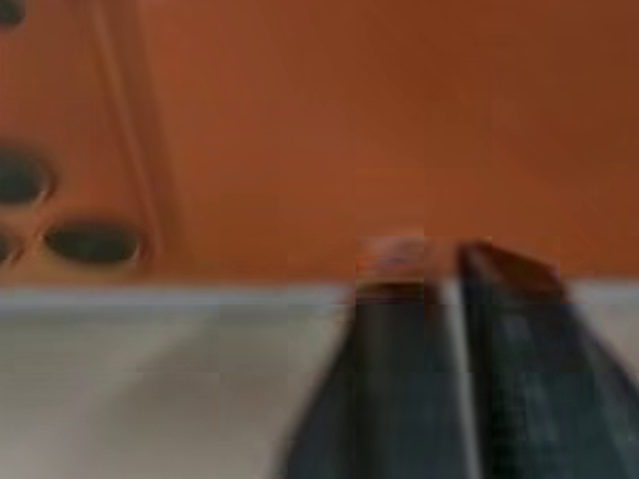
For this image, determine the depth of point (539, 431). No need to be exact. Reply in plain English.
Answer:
The camera sees point (539, 431) at a depth of 65 millimeters.
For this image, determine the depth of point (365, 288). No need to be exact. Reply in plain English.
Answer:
The camera sees point (365, 288) at a depth of 81 millimeters.
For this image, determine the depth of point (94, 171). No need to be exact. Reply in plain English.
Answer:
The camera sees point (94, 171) at a depth of 104 millimeters.
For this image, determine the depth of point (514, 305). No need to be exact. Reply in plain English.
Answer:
The camera sees point (514, 305) at a depth of 77 millimeters.
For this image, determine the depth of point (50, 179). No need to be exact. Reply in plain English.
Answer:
The camera sees point (50, 179) at a depth of 106 millimeters.
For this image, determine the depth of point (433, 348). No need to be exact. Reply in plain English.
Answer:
The camera sees point (433, 348) at a depth of 71 millimeters.
